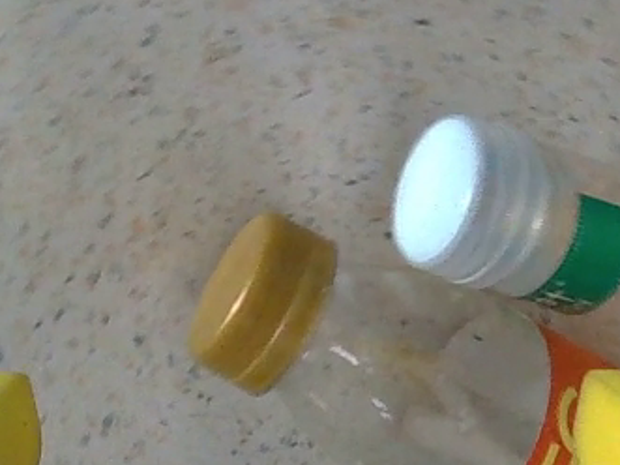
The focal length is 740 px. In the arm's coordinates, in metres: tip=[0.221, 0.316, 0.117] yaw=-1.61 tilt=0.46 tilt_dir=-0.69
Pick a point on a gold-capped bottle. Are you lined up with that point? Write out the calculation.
Gold-capped bottle: at (388, 379)
Spot straight below the gripper: (188, 231)
Offset right in the picture: about 0.041 m
Offset up in the picture: about -0.030 m
Picture right, in the arm's axes = (cos(yaw), sin(yaw)) = (cos(-1.61), sin(-1.61)) = (-0.039, -0.999)
Picture up, in the arm's axes = (-sin(yaw), cos(yaw)) = (0.999, -0.039)
Move = offset right * picture right + offset up * picture up = 0.041 * (-0.039, -0.999) + (-0.030) * (0.999, -0.039) = (-0.032, -0.040) m
Goal = tip + move = (0.221, 0.316) + (-0.032, -0.040) = (0.189, 0.276) m
Distance to move = sqrt((-0.032)^2 + (-0.040)^2) = 0.051 m
Lined up (within 0.02 m)? 0.051 >= 0.02, so no
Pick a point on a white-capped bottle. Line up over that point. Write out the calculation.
White-capped bottle: at (594, 259)
Spot straight below the gripper: (188, 231)
Offset right in the picture: about 0.089 m
Offset up in the picture: about -0.004 m
Picture right, in the arm's axes = (cos(yaw), sin(yaw)) = (cos(-1.61), sin(-1.61)) = (-0.039, -0.999)
Picture up, in the arm's axes = (-sin(yaw), cos(yaw)) = (0.999, -0.039)
Move = offset right * picture right + offset up * picture up = 0.089 * (-0.039, -0.999) + (-0.004) * (0.999, -0.039) = (-0.007, -0.089) m
Goal = tip + move = (0.221, 0.316) + (-0.007, -0.089) = (0.214, 0.227) m
Distance to move = sqrt((-0.007)^2 + (-0.089)^2) = 0.089 m
Lined up already (within 0.02 m)? 0.089 >= 0.02, so no
